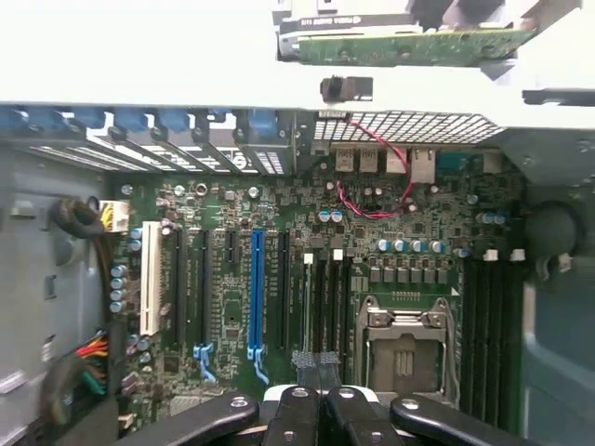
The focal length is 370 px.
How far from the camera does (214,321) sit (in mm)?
290

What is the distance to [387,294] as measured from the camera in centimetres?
28.8

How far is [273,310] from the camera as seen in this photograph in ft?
0.947

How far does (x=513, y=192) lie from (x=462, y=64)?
0.351ft

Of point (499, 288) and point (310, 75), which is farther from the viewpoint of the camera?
point (499, 288)

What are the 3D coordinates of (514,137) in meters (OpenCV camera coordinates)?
(0.129, -0.053, 0.215)

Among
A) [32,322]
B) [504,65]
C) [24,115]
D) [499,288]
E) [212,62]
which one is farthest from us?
[499,288]

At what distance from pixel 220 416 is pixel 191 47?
0.294m

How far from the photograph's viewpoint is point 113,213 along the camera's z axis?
0.268 metres

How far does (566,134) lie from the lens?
179 millimetres

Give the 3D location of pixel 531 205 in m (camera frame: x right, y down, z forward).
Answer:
(0.180, -0.016, 0.278)

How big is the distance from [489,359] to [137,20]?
39.3cm

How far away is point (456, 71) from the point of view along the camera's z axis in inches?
5.39

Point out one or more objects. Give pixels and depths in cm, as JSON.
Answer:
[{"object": "motherboard", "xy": [279, 278], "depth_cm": 28.3}]

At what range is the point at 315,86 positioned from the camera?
13.7 centimetres

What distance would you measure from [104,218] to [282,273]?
135 mm

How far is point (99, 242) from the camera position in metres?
0.278

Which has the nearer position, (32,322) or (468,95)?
(468,95)
